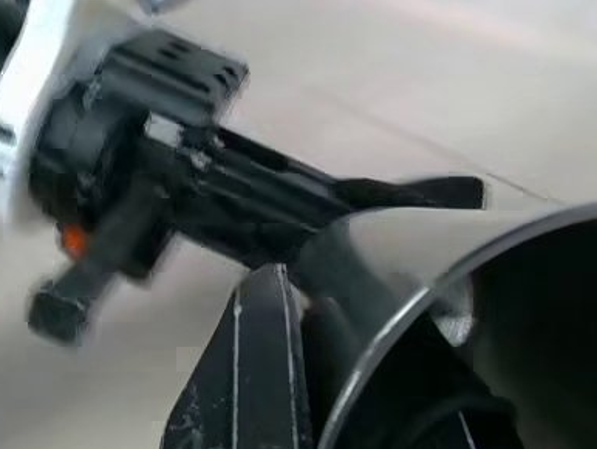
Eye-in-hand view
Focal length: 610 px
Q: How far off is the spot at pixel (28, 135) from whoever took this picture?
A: approximately 14.4 cm
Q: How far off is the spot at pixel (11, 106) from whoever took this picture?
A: approximately 14.0 cm
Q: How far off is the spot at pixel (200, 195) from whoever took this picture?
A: approximately 16.0 cm
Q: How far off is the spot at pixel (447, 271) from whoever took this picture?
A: approximately 6.2 cm
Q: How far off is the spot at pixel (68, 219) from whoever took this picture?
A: approximately 15.6 cm
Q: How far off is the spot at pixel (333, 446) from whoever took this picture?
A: approximately 6.0 cm
